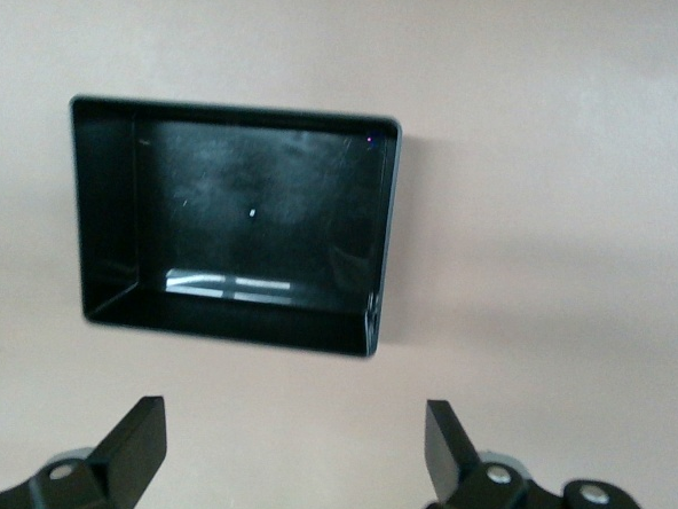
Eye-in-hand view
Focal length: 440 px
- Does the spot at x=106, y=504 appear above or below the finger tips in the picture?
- below
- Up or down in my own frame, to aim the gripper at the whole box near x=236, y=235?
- up
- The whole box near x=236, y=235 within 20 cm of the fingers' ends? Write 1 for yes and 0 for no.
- 0
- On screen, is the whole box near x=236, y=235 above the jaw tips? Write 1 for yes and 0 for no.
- 1
